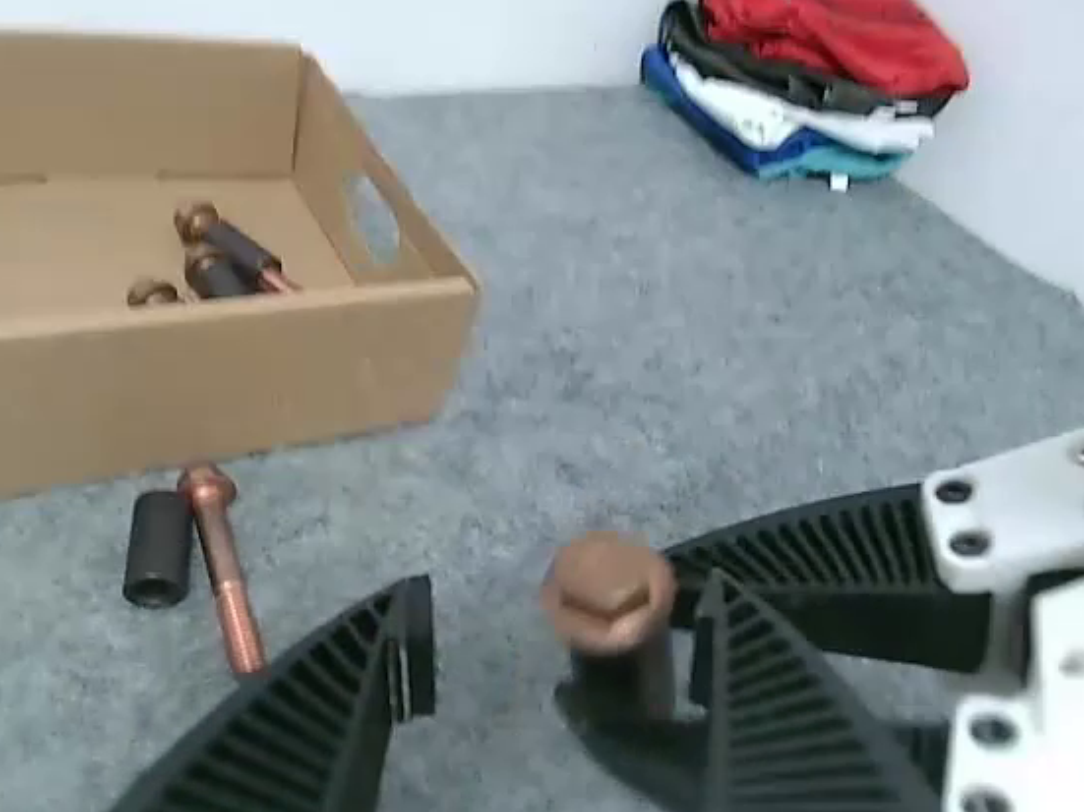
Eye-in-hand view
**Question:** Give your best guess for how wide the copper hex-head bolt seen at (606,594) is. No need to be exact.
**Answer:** 2 centimeters

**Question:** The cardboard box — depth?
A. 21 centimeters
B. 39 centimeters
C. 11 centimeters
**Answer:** B

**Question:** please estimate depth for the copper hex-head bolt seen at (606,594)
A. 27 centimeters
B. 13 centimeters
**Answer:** B

